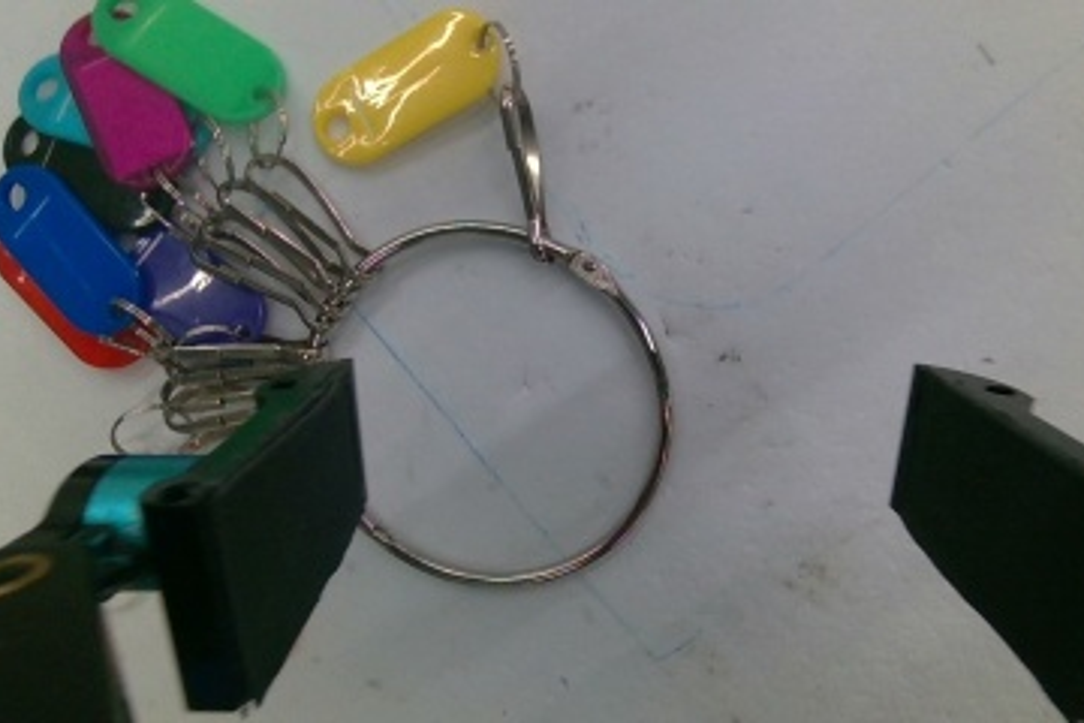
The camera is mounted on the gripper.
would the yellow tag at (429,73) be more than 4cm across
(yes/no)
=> No.
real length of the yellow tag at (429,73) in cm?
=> Around 4.6cm, longest side.
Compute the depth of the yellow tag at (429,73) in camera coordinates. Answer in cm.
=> Its depth is about 14.8cm.
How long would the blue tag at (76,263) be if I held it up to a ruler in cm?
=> Estimated 4.7cm.
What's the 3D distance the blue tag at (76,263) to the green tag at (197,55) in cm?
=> It's about 5.7cm.
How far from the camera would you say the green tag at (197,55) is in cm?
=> It's about 15.2cm away.
